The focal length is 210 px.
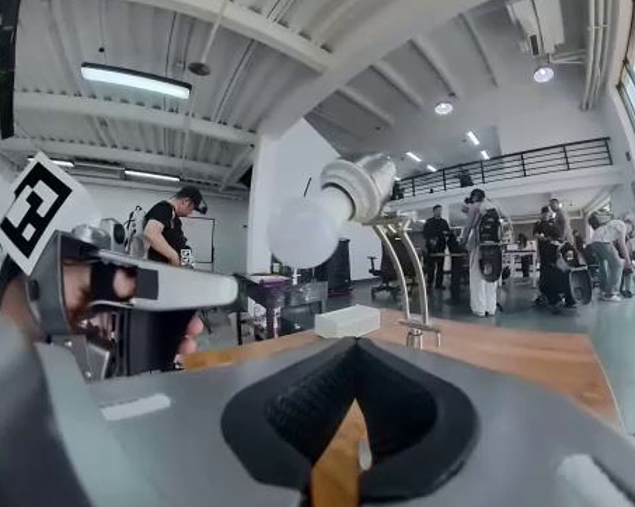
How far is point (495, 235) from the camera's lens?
1782 mm

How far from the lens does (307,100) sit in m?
1.880

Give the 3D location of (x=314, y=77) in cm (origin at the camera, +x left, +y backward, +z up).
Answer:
(9.7, -160.0, 160.5)

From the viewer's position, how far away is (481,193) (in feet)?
6.329

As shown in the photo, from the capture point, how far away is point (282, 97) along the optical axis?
6.999ft

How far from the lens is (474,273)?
199.4 cm

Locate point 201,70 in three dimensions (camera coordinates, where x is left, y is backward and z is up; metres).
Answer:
(1.032, -1.322, 1.435)

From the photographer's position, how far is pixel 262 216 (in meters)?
2.722

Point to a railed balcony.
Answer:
[536, 160]

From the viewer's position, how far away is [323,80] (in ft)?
5.128

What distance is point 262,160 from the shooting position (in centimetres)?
269.4
